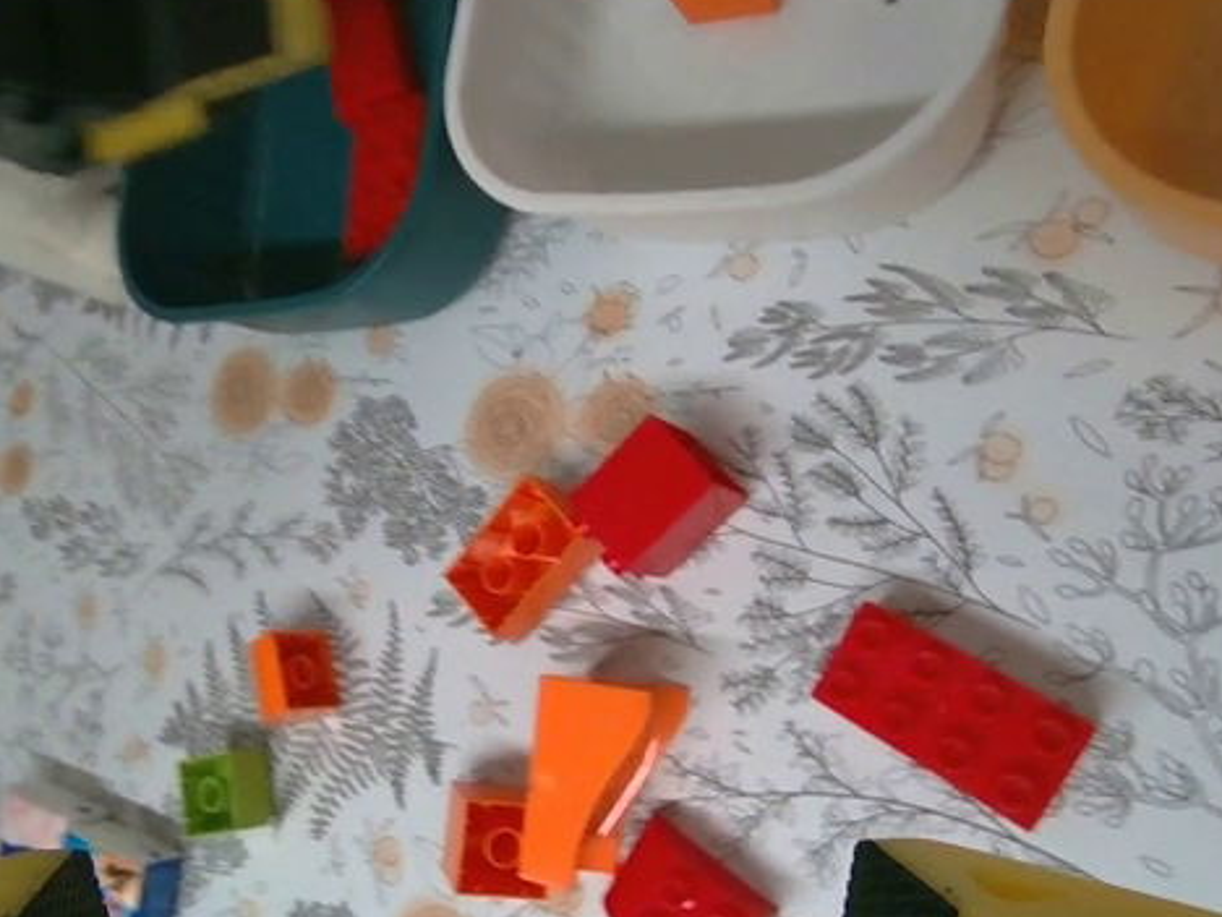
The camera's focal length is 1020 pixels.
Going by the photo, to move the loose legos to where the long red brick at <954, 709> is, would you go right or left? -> right
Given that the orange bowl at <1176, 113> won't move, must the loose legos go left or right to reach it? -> right
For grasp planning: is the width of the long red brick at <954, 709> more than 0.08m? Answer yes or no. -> No
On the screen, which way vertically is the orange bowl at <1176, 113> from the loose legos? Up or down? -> up
